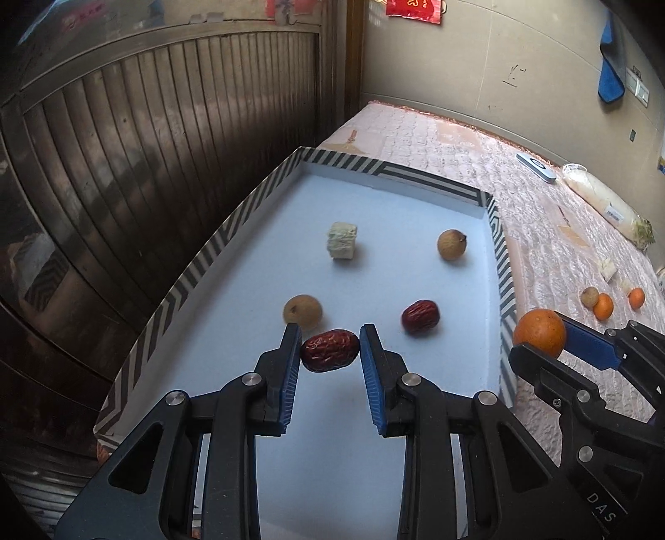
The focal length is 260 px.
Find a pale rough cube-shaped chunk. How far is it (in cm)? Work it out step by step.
Location: (342, 240)
Edges: (339, 260), (343, 222)
Span in the image = sqrt((343 - 339)^2 + (260 - 222)^2) = 38 px
Physical span: about 2.9 cm
Depth = focal length * physical span / span in the image = 260 * 2.9 / 38 = 19.8 cm
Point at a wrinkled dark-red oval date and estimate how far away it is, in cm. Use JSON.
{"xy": [330, 350], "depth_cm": 10.7}
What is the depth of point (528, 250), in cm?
22.6
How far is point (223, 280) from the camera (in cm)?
19.0
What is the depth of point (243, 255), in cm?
20.7
